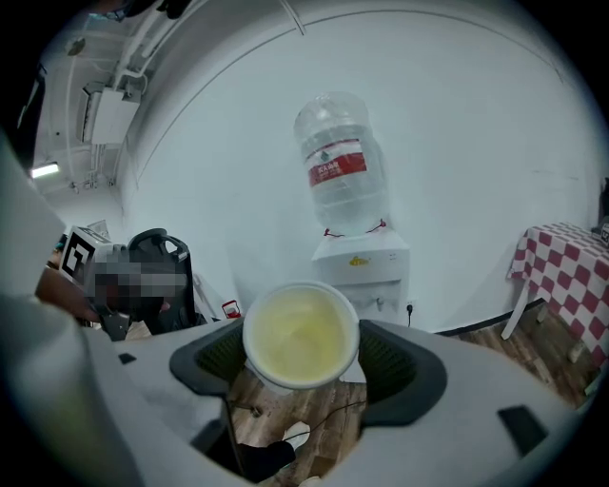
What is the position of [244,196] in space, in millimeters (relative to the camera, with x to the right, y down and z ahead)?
(-351, -286, 767)

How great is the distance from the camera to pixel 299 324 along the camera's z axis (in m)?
0.10

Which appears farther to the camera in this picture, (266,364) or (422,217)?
(422,217)

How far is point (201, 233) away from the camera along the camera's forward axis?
101.7 cm

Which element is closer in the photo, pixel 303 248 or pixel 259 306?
pixel 259 306

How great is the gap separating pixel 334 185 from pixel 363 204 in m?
0.10

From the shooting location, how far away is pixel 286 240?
77.4 cm

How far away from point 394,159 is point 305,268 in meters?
0.68

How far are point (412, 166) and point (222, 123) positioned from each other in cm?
105.3

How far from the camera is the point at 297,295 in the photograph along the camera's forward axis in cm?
10.9

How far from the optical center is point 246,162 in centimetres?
68.9

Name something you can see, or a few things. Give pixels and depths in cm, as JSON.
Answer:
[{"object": "cup", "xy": [300, 335], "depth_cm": 10.0}]

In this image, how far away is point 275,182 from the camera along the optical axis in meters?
0.68

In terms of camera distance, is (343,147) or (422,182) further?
(422,182)

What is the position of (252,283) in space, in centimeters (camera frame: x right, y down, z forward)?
(-38.2, 27.7, 99.5)

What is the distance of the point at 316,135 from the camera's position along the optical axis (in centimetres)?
35.5

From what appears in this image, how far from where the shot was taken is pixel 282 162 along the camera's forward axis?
25.01 inches

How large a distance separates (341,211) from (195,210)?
3.678 ft
